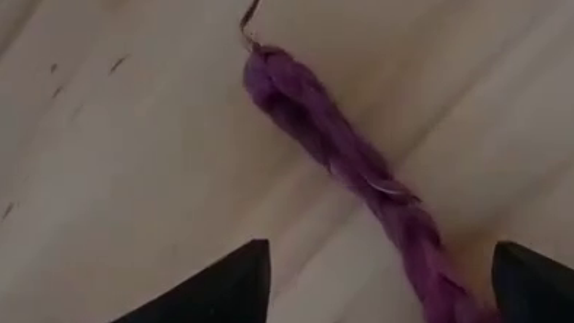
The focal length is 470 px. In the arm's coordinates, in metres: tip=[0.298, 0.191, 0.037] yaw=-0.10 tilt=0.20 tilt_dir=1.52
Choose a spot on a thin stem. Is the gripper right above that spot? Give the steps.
Thin stem: at (359, 181)
Going straight down, the gripper lands at: (380, 226)
Gap right in the image: about -0.007 m
Gap up in the image: about 0.014 m
Image right, in the arm's axes = (cos(yaw), sin(yaw)) = (cos(-0.10), sin(-0.10)) = (0.995, -0.100)
Image up, in the arm's axes = (-sin(yaw), cos(yaw)) = (0.100, 0.995)
Move = gap right * image right + gap up * image up = -0.007 * (0.995, -0.100) + 0.014 * (0.100, 0.995) = (-0.006, 0.015) m
Target = tip + move = (0.298, 0.191) + (-0.006, 0.015) = (0.292, 0.206) m
Distance to move = sqrt((-0.006)^2 + 0.015^2) = 0.016 m
Lined up (within 0.02 m)? 0.016 < 0.02, so yes
